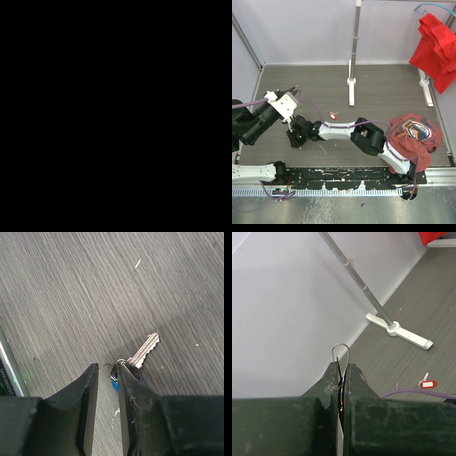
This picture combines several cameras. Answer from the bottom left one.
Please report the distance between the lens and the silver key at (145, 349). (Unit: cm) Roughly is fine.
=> Estimated at 15 cm.
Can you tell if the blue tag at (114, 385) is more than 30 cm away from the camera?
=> no
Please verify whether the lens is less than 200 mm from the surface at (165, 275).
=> yes
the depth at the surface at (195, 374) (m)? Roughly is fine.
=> It's roughly 0.13 m from the lens.
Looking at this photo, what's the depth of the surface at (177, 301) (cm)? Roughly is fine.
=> About 13 cm from the camera.
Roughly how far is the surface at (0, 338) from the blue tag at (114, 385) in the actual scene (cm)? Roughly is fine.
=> I get 15 cm.
